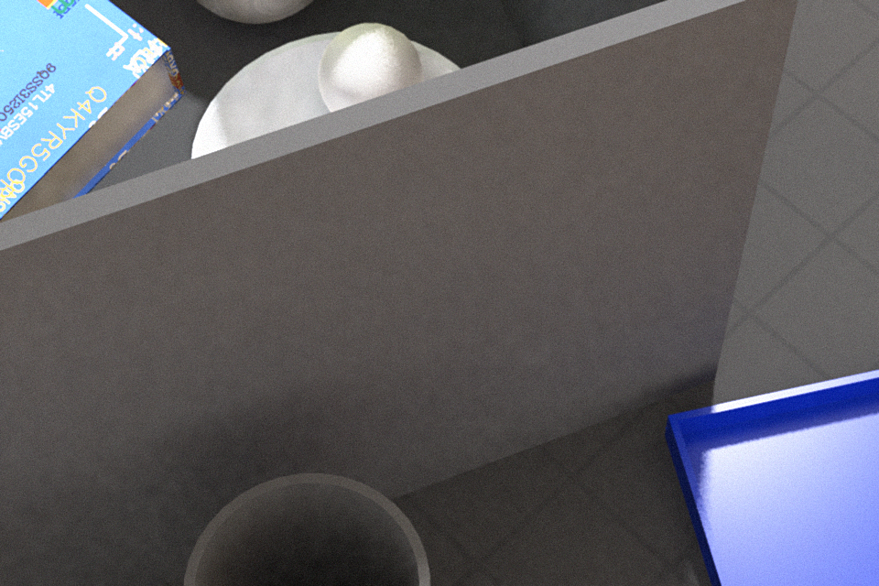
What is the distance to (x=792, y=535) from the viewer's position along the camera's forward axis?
23.94 inches

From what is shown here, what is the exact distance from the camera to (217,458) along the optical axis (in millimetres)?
548

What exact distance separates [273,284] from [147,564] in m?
0.16

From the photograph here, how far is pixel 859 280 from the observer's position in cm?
66.0

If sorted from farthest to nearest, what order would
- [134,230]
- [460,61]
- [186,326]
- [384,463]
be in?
[460,61]
[384,463]
[186,326]
[134,230]

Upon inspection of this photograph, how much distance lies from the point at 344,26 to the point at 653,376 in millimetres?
204

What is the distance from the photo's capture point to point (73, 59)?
20.28 inches

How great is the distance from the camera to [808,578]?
23.64 inches

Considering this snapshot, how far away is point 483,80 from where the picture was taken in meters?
0.44

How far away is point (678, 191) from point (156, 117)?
0.514 ft

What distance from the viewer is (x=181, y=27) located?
72.5 centimetres

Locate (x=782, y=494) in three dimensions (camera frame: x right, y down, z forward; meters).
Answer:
(0.117, 0.069, 0.615)

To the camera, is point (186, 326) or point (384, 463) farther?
point (384, 463)

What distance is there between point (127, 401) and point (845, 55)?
0.35 metres

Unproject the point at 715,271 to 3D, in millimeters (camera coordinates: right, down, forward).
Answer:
(87, -7, 569)

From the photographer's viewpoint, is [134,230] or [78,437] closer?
[134,230]

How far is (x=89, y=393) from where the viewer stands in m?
0.49

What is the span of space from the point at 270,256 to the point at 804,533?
0.781ft

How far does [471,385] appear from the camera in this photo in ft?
1.88

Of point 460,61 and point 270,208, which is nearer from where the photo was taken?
point 270,208

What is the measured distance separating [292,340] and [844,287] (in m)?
0.24

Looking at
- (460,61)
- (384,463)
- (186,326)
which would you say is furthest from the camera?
(460,61)

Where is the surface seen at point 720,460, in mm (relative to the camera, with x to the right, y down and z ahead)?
(97, 58, 623)
